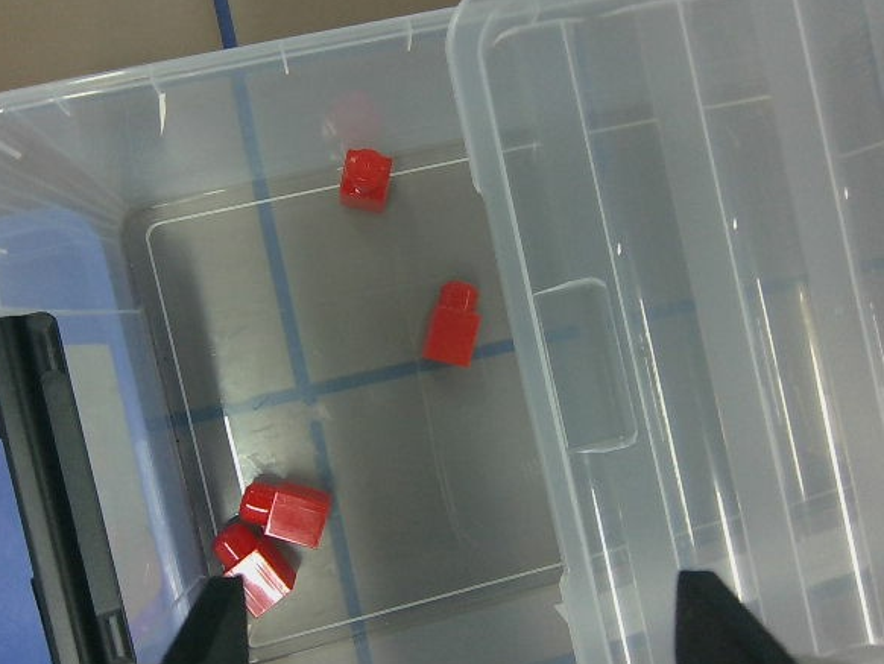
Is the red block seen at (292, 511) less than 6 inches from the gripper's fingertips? no
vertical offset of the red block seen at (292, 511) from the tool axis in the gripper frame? down: 3.5 inches
